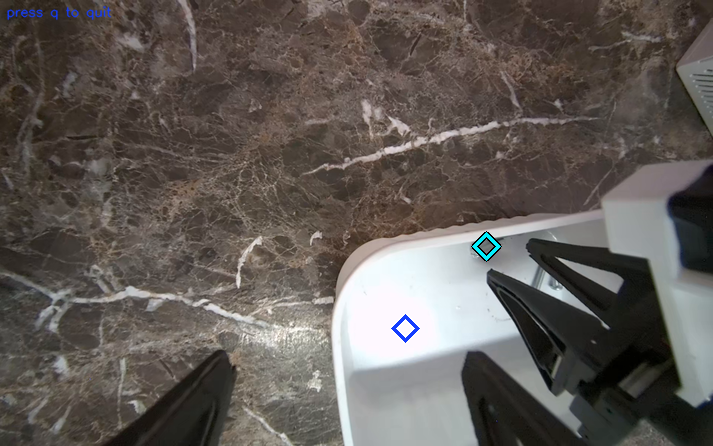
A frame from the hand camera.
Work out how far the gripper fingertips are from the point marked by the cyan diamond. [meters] 0.186 metres.
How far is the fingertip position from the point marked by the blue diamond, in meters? 0.144 metres.
